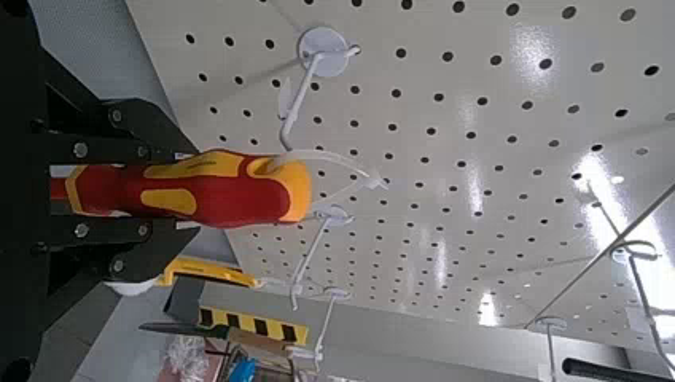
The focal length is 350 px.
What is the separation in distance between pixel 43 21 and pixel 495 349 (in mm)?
2326

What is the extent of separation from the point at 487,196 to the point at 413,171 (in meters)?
0.070

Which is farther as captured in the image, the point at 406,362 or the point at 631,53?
the point at 406,362

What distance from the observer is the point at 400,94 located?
0.241 meters

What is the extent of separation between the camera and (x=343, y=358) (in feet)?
7.503

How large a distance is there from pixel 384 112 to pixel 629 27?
0.473 feet

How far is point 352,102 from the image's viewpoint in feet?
0.825

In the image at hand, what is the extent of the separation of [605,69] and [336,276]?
34.6 centimetres

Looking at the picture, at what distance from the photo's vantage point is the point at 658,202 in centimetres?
27.1

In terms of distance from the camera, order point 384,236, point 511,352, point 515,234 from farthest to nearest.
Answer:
point 511,352, point 384,236, point 515,234

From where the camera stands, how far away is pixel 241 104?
10.66 inches

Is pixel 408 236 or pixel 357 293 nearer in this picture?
pixel 408 236

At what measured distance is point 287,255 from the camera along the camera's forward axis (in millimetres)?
432

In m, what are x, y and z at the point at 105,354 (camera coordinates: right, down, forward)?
(-1.279, 0.873, 1.873)

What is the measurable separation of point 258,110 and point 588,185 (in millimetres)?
266

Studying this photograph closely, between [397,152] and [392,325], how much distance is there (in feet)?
6.815

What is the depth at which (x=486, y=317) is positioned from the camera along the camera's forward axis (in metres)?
0.468

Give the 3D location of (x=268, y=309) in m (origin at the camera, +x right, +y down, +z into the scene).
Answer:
(-0.462, 0.744, 2.235)

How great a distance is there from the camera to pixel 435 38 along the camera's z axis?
20.8 cm

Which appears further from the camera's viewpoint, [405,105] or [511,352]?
[511,352]

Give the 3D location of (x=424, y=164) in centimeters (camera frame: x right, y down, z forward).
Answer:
(6.9, -2.5, 28.3)

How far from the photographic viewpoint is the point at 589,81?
0.210m

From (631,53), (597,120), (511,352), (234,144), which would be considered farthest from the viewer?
(511,352)
